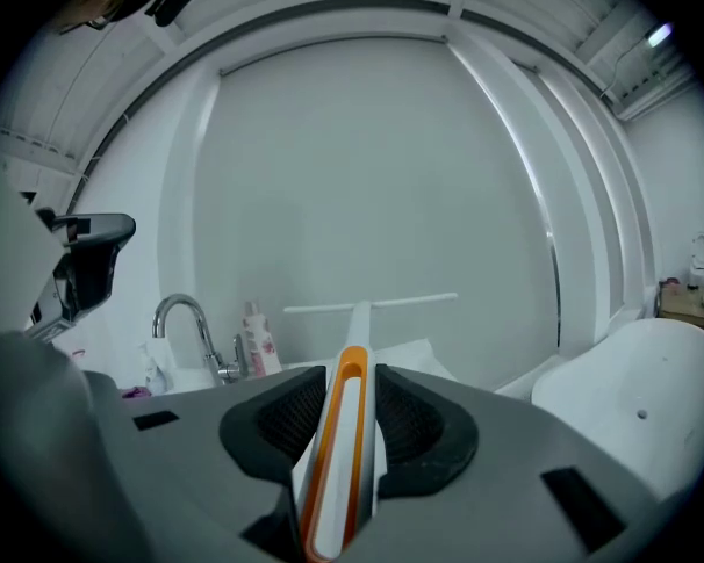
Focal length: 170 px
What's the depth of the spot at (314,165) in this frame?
53.1 centimeters.
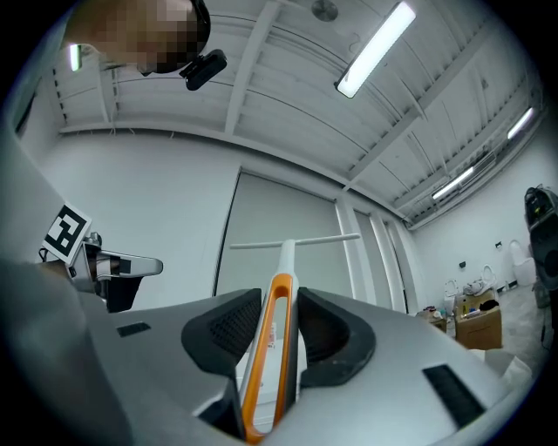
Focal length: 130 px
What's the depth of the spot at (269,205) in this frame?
145.4 centimeters.
